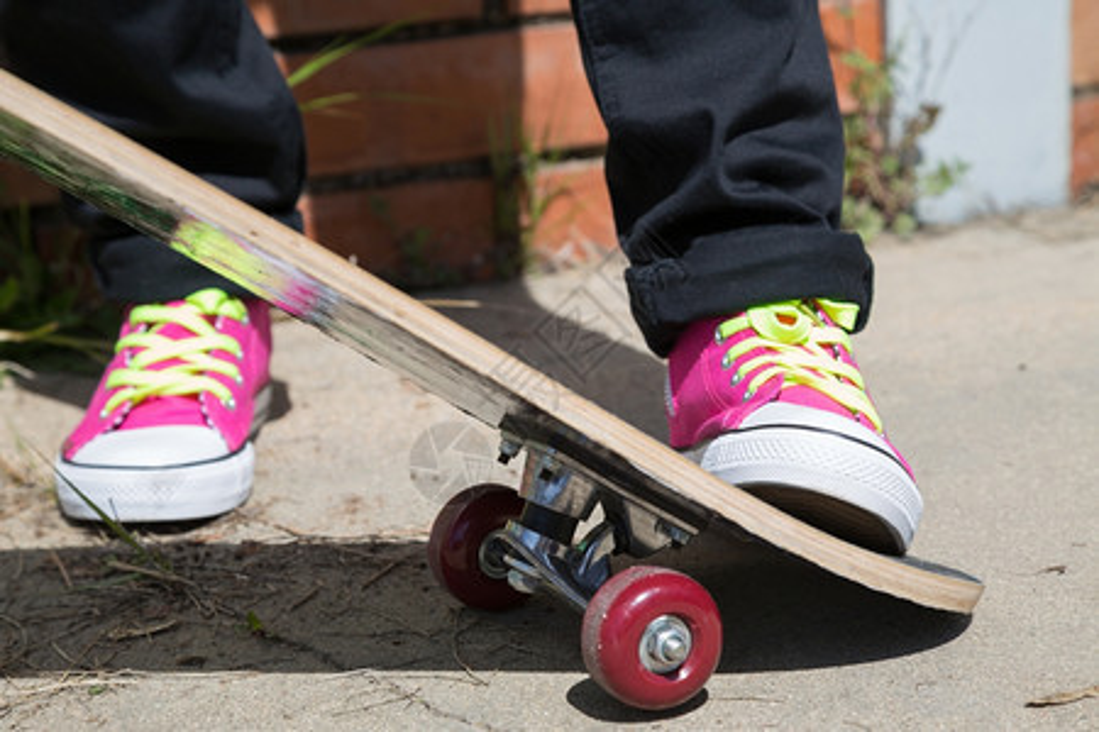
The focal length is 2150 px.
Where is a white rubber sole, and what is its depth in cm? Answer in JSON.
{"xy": [821, 474], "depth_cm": 87.8}
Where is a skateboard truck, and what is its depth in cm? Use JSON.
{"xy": [548, 557], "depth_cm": 88.2}
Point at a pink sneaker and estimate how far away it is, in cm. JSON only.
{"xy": [792, 420], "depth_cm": 90.5}
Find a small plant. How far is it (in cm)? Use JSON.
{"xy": [887, 154], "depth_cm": 158.7}
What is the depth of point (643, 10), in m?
0.981
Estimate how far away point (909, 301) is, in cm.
140.7
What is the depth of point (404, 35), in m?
1.470
